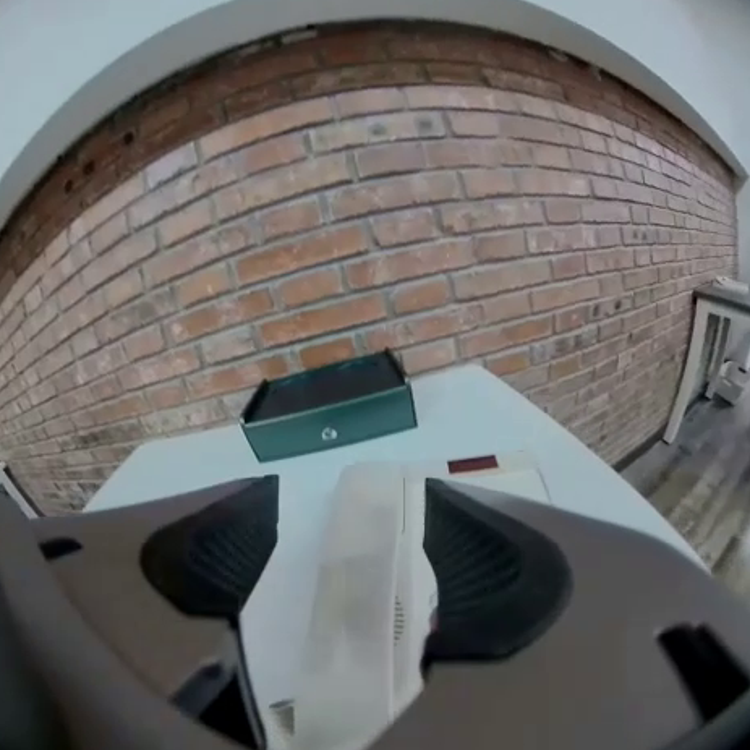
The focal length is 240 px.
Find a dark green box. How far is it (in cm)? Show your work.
Location: (329, 405)
Opposite edges: (242, 428), (410, 386)
Apparent span = sqrt((410 - 242)^2 + (428 - 386)^2) = 173 px
True span: about 24.3 cm
Depth = focal length * true span / apparent span = 240 * 24.3 / 173 = 33.7 cm
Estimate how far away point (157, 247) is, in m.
0.367
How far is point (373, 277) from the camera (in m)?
0.409
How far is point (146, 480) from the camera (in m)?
0.368
